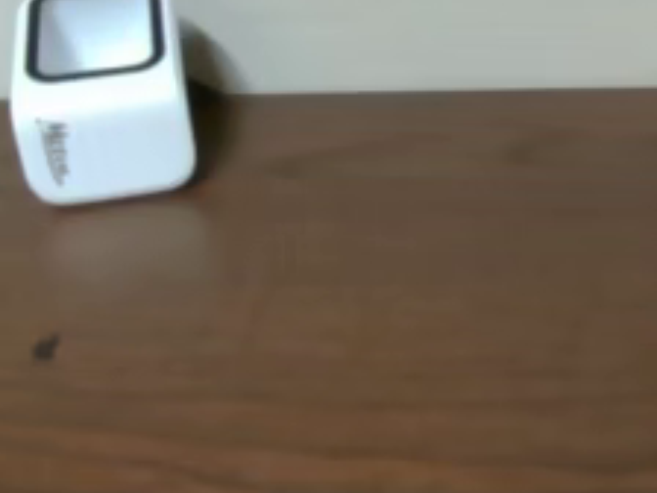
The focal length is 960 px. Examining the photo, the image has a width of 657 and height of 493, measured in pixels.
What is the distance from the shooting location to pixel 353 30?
0.587 meters

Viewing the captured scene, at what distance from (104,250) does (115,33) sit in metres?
0.125

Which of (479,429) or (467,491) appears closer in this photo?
(467,491)

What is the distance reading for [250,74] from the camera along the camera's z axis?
24.30 inches

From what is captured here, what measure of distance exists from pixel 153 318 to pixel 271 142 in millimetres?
168

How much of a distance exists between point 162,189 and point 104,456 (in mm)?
190

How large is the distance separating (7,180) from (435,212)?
0.244 m

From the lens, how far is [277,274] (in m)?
0.442

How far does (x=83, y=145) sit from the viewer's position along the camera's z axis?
1.616 ft

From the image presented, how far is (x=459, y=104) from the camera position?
1.888 feet

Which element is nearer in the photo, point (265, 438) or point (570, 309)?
point (265, 438)

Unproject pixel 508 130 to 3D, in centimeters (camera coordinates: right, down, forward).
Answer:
(10.5, -6.7, 54.1)

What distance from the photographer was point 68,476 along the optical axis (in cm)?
34.7

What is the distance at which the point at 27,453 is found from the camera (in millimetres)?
360

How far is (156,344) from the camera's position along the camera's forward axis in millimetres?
406

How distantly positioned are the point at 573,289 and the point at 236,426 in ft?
0.505

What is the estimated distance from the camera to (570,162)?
499 mm

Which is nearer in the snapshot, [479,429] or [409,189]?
[479,429]

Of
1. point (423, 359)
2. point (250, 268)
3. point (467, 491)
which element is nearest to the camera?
point (467, 491)

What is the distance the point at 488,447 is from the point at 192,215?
22.4 centimetres

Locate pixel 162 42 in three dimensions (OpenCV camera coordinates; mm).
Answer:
(-85, -107, 513)

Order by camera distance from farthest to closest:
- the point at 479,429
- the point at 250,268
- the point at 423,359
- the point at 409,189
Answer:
the point at 409,189 > the point at 250,268 > the point at 423,359 > the point at 479,429

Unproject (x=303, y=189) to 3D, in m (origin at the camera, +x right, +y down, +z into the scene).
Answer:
(-0.012, -0.030, 0.508)
